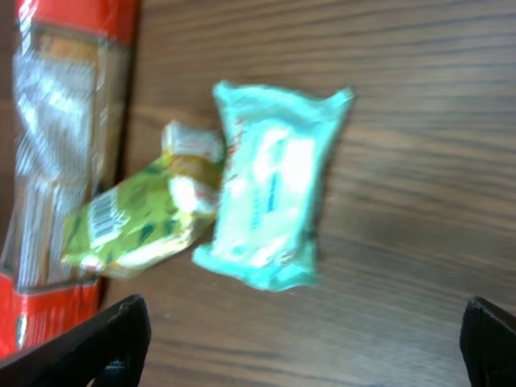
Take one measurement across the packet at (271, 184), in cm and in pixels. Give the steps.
True size ≈ 12.3 cm
Endpoints: (259, 288), (283, 89)
Apparent size = √((283 - 259)² + (288 - 89)²) = 200 px
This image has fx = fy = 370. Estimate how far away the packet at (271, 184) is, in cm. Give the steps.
Distance from the camera = focal length · true size / apparent size = 370 · 12.3 / 200 = 22.8 cm
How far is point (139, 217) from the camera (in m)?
0.231
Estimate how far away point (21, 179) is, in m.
0.244
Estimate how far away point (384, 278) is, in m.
0.227
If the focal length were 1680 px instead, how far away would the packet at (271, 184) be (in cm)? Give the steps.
Distance from the camera = focal length · true size / apparent size = 1680 · 12.3 / 200 = 103.3 cm
